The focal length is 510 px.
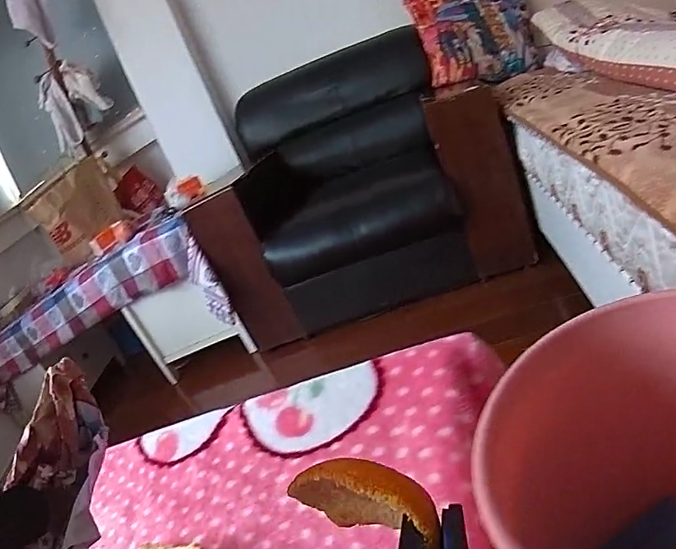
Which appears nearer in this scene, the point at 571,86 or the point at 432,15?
the point at 571,86

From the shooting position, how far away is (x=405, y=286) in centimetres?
143.0

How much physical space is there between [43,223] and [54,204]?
10.0 cm

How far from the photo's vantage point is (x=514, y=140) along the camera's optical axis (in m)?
1.28

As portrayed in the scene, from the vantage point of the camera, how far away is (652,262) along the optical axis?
1.779ft

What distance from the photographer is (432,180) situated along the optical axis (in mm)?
1330

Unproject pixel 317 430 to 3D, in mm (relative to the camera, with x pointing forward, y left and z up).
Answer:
(342, 16, -107)

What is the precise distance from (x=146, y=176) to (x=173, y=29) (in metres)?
0.67

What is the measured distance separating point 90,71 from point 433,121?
146.7 centimetres

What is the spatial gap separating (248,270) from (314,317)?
9.51 inches

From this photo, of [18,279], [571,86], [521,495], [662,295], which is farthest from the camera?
[18,279]

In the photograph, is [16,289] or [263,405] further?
[16,289]

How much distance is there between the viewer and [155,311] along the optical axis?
1.65 metres

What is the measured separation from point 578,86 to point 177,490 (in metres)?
1.17

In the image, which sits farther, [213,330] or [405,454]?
[213,330]

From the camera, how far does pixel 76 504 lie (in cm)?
13.5

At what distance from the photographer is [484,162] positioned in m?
1.27

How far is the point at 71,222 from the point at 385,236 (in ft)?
4.13

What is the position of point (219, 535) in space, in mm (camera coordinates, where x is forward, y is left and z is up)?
(297, 85, -165)

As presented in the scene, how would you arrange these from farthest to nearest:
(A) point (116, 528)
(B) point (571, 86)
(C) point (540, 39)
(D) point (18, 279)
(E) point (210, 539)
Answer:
(D) point (18, 279) > (C) point (540, 39) > (B) point (571, 86) > (A) point (116, 528) > (E) point (210, 539)

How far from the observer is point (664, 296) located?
26.0 cm

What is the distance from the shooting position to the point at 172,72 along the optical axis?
186.1 cm

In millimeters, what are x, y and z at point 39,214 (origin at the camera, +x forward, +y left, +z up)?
(1776, 1198, 305)
